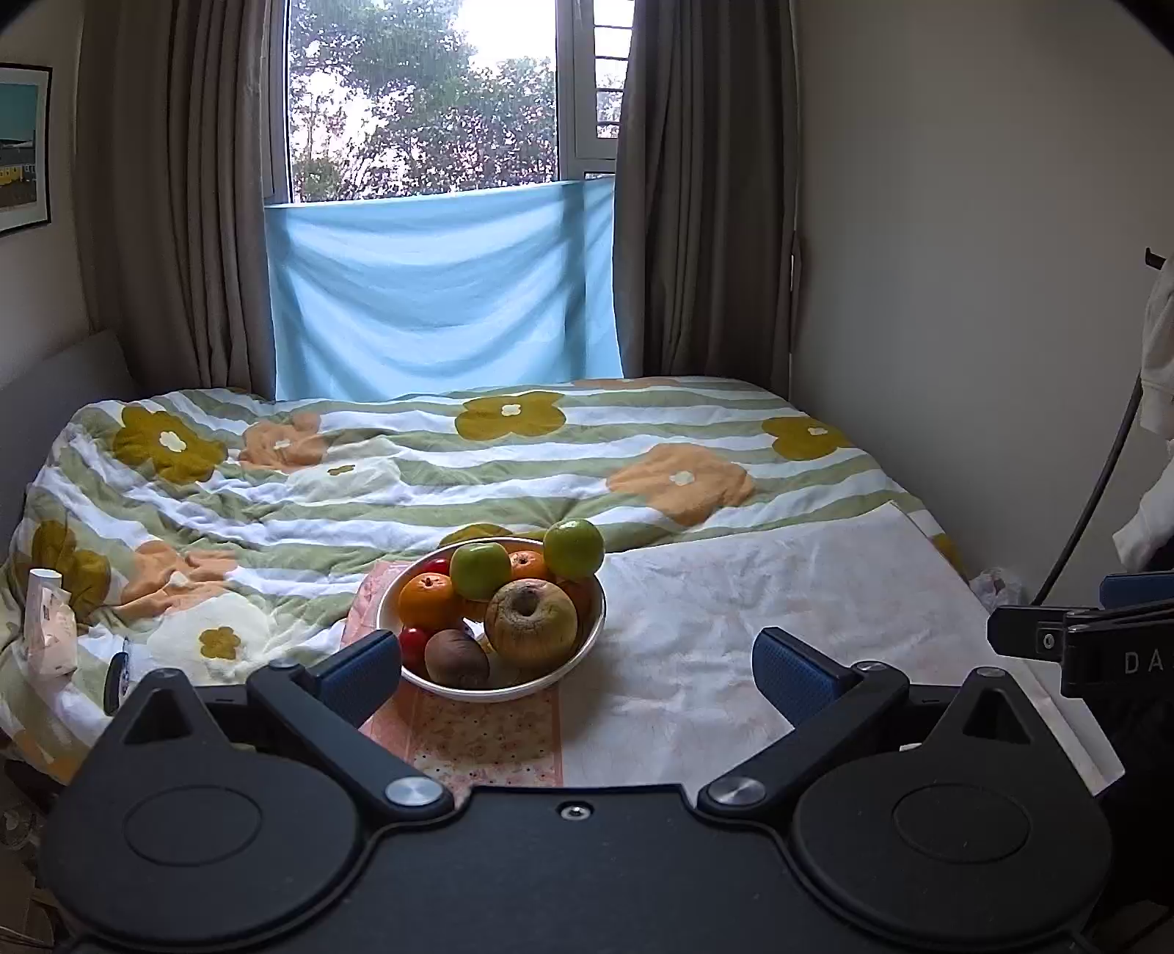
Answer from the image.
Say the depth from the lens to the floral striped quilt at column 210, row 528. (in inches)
around 37 inches
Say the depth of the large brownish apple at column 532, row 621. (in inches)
around 16 inches
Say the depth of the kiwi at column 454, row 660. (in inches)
around 16 inches
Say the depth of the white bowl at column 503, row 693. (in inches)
around 15 inches
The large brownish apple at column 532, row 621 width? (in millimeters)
around 71 millimeters
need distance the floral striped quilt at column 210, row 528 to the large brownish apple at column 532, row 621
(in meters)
around 0.89 meters
